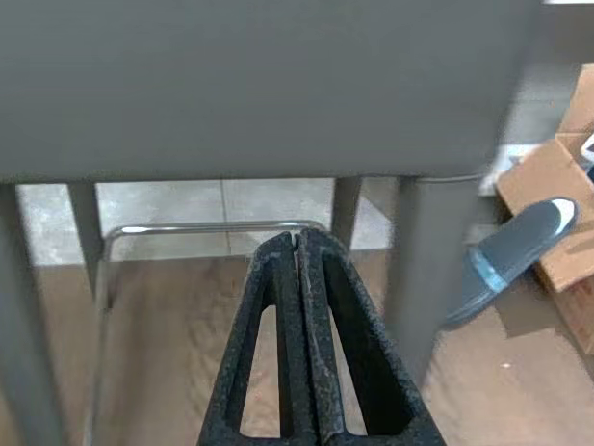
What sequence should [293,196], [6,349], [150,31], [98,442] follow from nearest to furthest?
[150,31], [6,349], [98,442], [293,196]

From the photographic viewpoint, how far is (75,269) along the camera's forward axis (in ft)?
3.51

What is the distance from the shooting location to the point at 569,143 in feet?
3.46

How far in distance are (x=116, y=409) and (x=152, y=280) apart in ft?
0.89

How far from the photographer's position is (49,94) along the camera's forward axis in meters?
0.35

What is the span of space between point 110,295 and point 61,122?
0.71 metres

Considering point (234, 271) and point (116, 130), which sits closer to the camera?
point (116, 130)

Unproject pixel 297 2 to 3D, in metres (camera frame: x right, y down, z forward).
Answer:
(0.000, -0.114, 0.335)

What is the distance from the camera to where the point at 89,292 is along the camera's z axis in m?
1.03

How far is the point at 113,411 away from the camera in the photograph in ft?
2.77

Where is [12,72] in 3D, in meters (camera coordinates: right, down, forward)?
(-0.157, -0.082, 0.336)

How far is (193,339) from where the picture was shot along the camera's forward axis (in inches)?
37.72

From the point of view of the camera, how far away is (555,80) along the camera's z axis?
1.39 meters

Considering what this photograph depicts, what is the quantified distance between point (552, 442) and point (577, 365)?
0.16 m

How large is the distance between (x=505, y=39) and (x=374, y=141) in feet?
0.30

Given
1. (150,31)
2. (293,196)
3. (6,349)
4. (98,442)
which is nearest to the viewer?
(150,31)

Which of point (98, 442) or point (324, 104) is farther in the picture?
point (98, 442)

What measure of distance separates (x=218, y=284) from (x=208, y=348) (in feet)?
0.47

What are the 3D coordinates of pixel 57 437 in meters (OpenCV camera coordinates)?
(-0.224, 0.201, 0.548)

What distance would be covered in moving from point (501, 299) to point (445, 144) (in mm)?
744

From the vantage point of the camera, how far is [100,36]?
33.1 cm

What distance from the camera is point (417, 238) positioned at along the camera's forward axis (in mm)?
446
